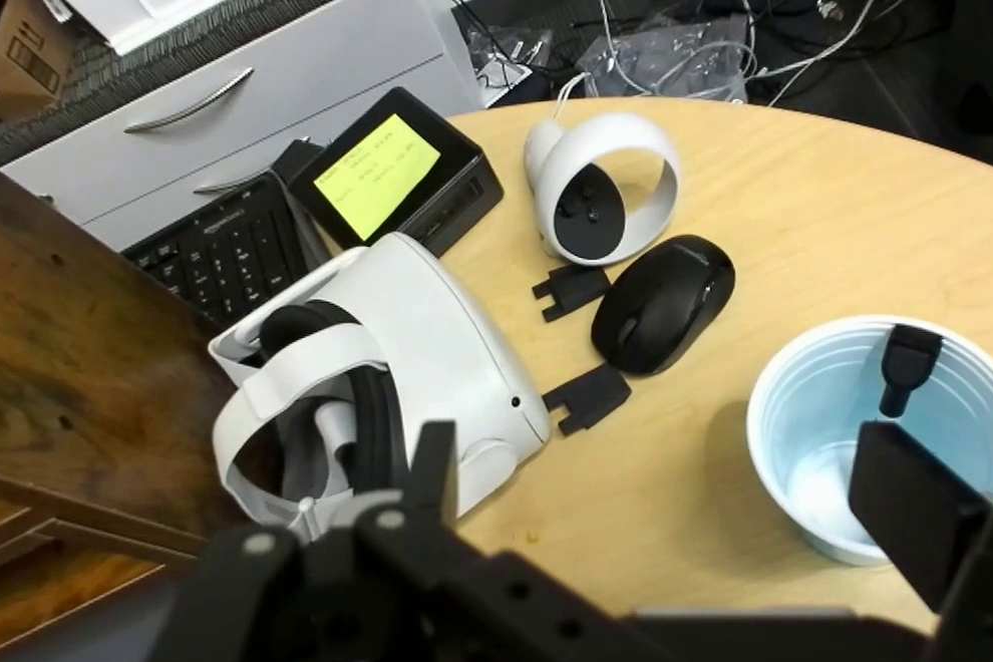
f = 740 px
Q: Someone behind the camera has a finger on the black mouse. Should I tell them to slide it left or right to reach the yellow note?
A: left
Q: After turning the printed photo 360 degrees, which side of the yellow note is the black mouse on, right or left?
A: right
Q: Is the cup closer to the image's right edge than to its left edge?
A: yes
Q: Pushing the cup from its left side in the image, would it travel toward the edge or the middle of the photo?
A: the edge
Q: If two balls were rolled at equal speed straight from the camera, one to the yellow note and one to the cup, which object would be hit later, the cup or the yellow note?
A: the yellow note
